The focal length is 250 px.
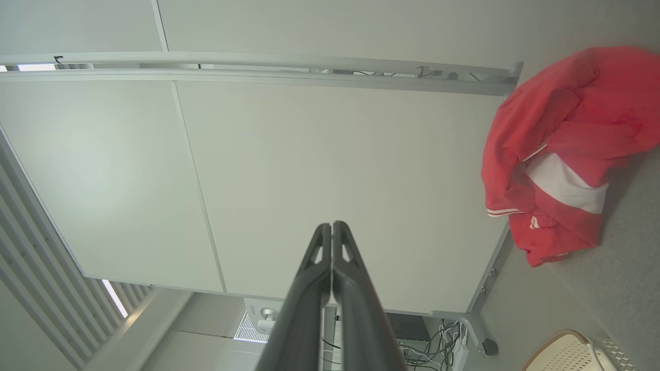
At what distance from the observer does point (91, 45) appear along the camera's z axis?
0.689 metres

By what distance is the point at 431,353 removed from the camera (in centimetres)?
165.1

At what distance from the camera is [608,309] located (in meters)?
0.249

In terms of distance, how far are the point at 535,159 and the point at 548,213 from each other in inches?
2.35

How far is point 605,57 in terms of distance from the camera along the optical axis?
22.6cm

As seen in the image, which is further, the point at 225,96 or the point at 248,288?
the point at 248,288

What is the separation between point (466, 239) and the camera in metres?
0.952

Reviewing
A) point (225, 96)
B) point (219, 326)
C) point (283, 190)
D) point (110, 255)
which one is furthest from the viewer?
point (219, 326)

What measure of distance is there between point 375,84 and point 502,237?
71.3 centimetres

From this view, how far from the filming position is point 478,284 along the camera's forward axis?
1057 millimetres

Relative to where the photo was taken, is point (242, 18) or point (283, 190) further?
point (283, 190)

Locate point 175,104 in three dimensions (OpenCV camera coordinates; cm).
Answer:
(-47.0, -31.0, 75.6)

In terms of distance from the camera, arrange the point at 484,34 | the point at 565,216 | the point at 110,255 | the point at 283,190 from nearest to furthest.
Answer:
1. the point at 565,216
2. the point at 484,34
3. the point at 283,190
4. the point at 110,255

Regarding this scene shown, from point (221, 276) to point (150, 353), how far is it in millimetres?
2057

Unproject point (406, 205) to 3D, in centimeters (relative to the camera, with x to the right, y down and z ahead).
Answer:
(27.0, -0.4, 90.1)

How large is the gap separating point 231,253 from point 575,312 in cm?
116.4

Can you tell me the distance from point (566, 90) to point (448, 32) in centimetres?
53.0

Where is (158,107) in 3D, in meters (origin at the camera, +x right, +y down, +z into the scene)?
(-0.529, -0.304, 0.763)

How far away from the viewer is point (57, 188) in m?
0.940

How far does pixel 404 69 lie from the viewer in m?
0.699

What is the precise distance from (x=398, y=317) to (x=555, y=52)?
1.995 m

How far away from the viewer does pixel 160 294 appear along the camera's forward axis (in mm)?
2518
